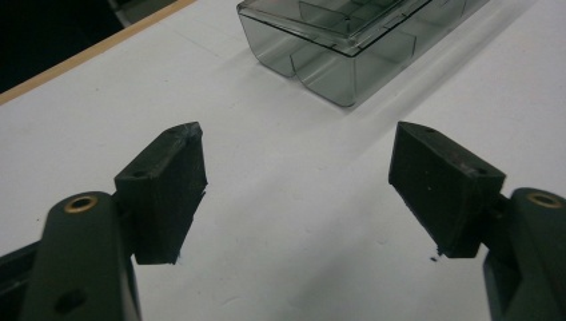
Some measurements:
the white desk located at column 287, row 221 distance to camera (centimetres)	15.6
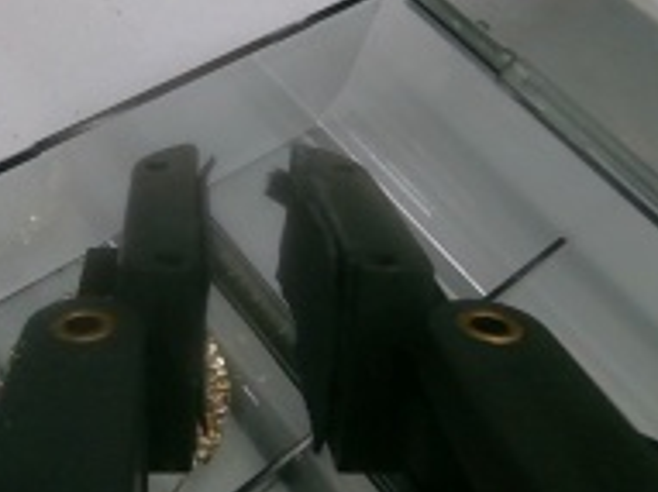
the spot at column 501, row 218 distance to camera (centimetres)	17.1
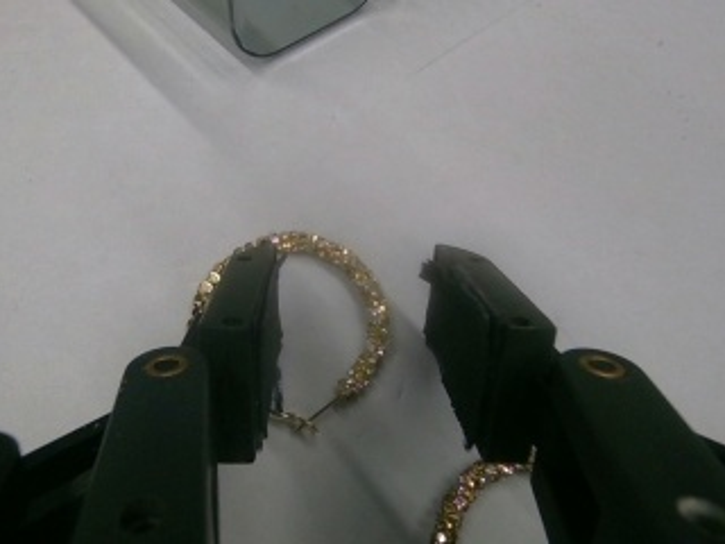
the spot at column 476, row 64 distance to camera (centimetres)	16.1
